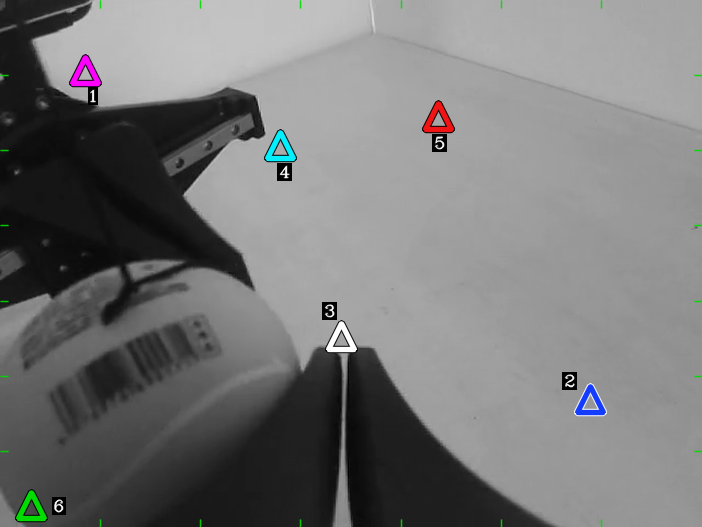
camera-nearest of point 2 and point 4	Point 2.
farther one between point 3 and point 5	Point 5.
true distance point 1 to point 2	0.703 m.
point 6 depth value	0.088 m.
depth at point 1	0.718 m.
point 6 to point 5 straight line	0.663 m.
